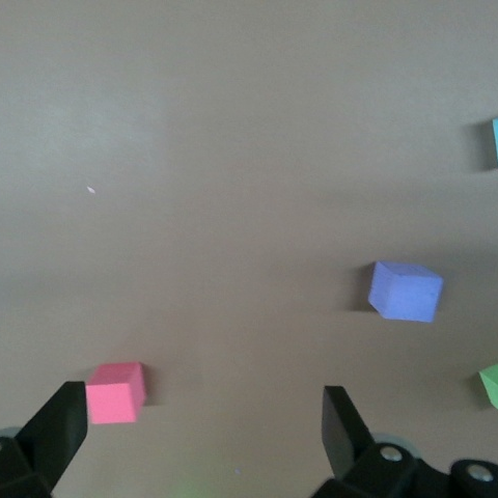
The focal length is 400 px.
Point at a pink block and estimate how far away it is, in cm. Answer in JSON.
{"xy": [115, 388], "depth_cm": 53.6}
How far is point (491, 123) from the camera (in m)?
0.500
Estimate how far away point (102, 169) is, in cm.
52.3
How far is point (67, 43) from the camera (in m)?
0.487
